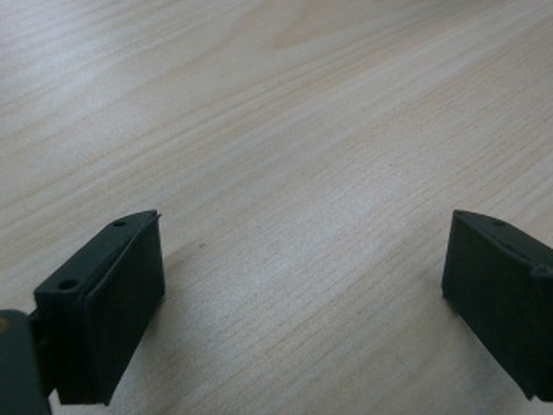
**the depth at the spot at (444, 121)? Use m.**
About 0.135 m

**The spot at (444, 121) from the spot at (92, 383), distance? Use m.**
About 0.132 m

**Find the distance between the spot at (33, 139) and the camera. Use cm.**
About 12.6 cm

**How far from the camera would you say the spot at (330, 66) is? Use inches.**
About 5.8 in

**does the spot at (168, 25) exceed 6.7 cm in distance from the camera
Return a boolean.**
True

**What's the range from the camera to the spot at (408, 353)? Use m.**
About 0.096 m

